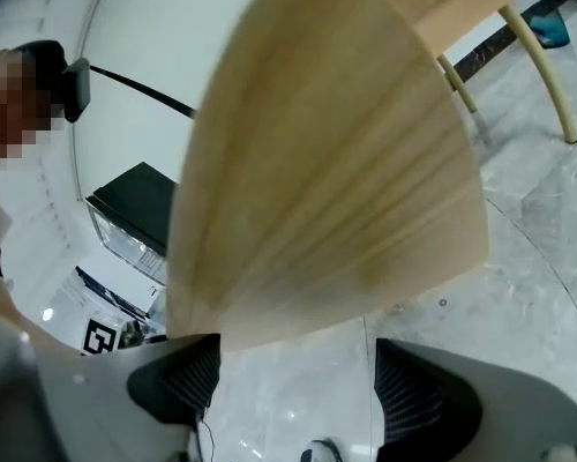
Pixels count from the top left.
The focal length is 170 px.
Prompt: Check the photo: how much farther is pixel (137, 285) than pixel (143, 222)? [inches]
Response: 63.8

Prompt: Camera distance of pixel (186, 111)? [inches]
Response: 38.3

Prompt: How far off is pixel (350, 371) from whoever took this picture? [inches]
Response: 12.6

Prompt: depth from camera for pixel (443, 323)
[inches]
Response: 9.2

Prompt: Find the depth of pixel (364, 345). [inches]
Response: 13.3

